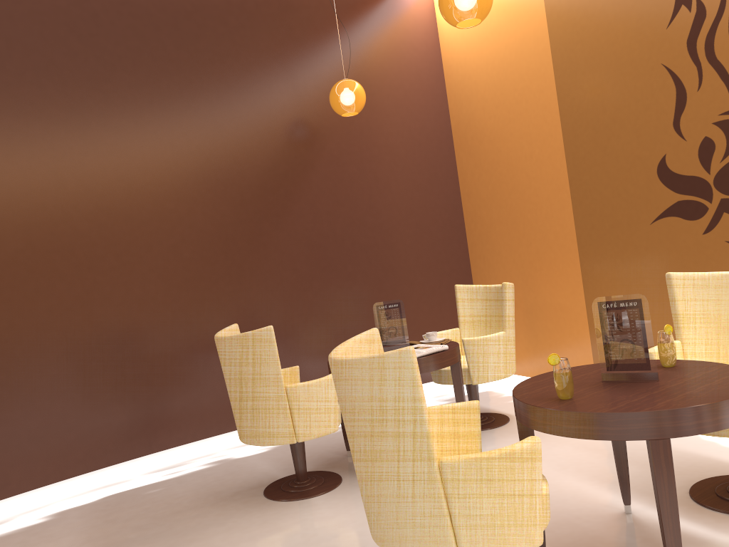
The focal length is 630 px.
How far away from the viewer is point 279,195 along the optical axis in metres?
5.39

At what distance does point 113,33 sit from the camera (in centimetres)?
477

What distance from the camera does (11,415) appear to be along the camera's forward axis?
4.15 meters

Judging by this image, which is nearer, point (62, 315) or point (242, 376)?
point (242, 376)

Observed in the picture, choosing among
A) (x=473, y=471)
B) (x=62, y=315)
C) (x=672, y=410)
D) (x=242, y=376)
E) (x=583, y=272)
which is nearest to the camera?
(x=473, y=471)

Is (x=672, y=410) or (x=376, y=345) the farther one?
(x=376, y=345)

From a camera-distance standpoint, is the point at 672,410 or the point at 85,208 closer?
the point at 672,410

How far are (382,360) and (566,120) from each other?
138 inches

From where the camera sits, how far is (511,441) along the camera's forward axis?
13.5ft

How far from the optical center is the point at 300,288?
544 centimetres

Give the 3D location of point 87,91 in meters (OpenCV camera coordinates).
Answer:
(-2.03, -1.33, 4.63)

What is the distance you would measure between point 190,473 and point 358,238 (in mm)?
2442

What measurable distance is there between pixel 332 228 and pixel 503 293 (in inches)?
71.2

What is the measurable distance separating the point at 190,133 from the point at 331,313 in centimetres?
191

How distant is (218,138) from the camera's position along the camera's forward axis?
516cm

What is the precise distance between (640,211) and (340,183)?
100 inches

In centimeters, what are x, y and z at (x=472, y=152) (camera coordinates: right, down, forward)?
(101, -113, 589)

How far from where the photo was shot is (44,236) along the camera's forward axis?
437 centimetres

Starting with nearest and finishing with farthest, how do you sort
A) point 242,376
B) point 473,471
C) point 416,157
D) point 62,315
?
point 473,471, point 242,376, point 62,315, point 416,157

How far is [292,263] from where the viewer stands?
5.41 metres

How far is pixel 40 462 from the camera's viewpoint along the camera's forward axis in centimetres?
424

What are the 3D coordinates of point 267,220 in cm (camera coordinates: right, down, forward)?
(-82, -45, 533)

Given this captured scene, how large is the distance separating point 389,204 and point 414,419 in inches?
164
